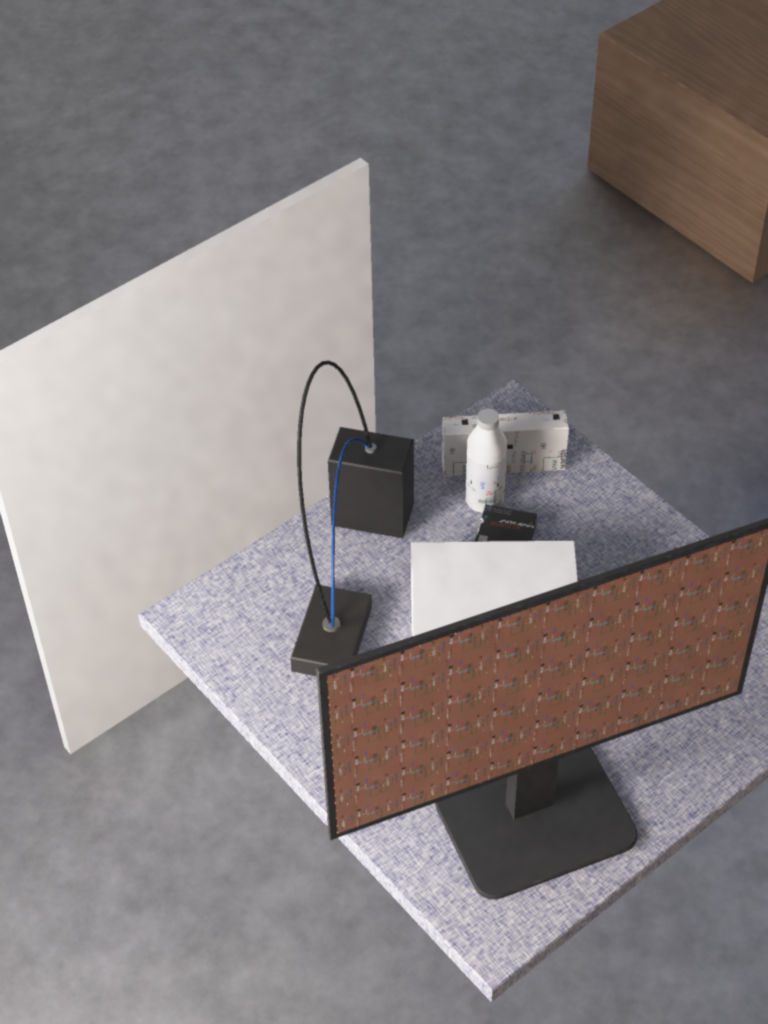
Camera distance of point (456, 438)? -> 260 centimeters.
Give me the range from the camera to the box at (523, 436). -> 260 centimeters.
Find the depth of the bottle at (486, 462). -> 253 centimeters.
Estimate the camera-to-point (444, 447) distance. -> 261 centimeters.
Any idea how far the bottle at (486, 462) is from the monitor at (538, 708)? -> 54 centimeters.
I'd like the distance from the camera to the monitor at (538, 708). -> 208 centimeters.
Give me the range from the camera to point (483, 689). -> 200 centimeters.
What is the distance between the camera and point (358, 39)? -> 466 centimeters.
